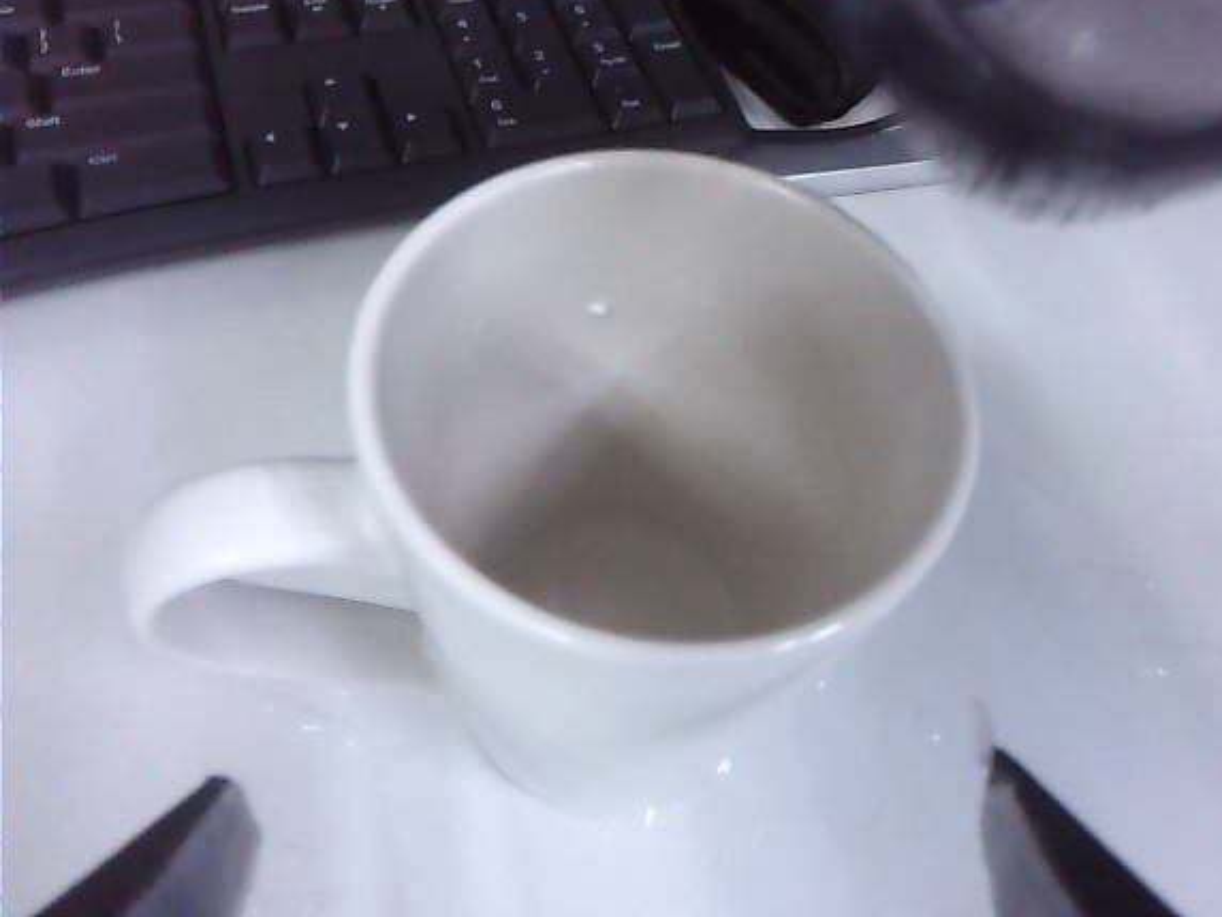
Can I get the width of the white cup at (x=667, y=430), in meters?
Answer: 0.074
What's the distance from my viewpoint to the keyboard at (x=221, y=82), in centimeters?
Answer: 28.0
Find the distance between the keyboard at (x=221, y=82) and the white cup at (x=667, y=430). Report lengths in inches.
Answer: 7.1
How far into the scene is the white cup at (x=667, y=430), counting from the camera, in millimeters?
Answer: 203
